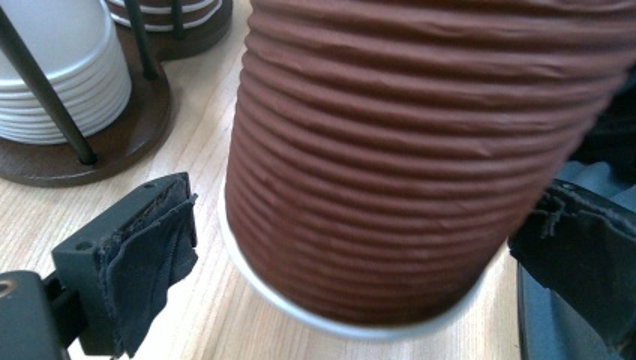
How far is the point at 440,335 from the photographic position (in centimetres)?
19.3

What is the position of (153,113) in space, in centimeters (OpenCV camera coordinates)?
(-9.7, -3.9, 19.2)

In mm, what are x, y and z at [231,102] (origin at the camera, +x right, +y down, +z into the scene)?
(-59, -53, 223)

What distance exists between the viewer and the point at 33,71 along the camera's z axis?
110mm

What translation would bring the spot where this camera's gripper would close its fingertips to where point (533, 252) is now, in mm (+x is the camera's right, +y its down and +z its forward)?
(38, 8, -43)

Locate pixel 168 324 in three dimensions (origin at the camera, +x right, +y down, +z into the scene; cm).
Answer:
(-7.3, 7.1, 15.8)

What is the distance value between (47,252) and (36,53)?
0.09 m

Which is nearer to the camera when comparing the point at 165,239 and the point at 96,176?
the point at 165,239

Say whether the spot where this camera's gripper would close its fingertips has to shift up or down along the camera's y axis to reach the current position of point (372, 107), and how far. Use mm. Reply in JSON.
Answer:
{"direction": "up", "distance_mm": 16}

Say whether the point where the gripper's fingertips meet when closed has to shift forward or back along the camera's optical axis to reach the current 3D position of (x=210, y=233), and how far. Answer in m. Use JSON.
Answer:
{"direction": "forward", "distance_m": 0.068}

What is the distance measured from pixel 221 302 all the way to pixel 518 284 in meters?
0.20

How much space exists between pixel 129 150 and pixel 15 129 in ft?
0.16

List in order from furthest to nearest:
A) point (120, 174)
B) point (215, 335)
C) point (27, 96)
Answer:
point (120, 174) → point (215, 335) → point (27, 96)

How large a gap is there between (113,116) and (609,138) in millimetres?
369

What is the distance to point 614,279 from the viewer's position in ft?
0.18

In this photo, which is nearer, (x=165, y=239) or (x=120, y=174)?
(x=165, y=239)

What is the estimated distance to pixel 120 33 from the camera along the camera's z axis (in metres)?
0.21

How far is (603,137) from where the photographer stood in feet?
0.90

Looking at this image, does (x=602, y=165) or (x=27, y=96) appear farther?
(x=602, y=165)

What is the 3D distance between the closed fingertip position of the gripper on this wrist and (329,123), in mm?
74

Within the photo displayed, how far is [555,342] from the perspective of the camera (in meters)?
0.19

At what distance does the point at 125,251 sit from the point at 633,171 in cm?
35.0

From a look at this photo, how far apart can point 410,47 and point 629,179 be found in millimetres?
331

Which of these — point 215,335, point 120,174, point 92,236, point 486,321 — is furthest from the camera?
point 486,321

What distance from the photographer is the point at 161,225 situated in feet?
0.24

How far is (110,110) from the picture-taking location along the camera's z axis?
17.3 centimetres

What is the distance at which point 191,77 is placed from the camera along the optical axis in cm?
22.3
